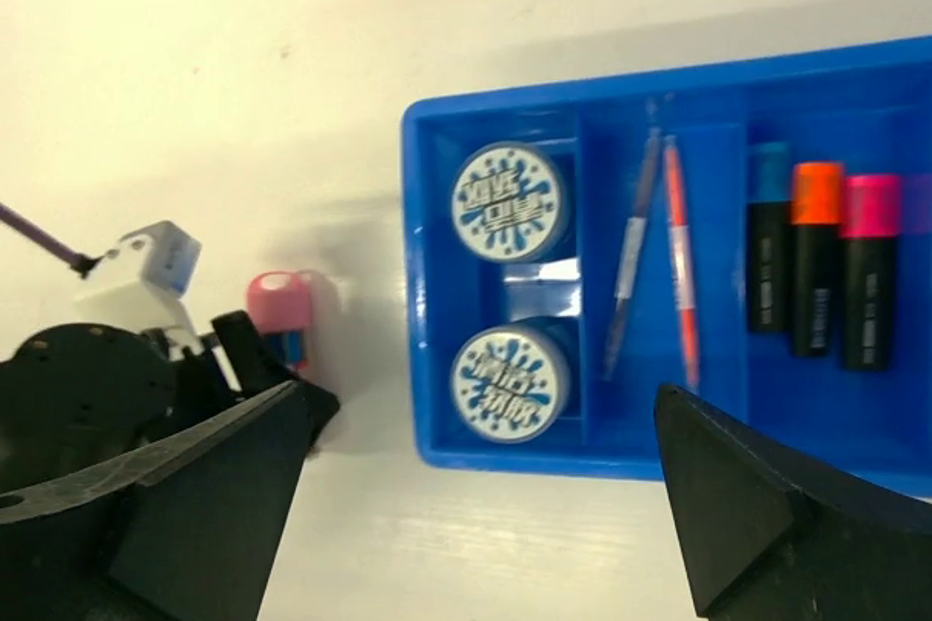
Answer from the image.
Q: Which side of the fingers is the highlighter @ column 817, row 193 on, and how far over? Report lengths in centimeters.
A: right 17.1
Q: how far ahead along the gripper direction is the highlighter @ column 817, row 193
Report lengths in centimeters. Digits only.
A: 17.6
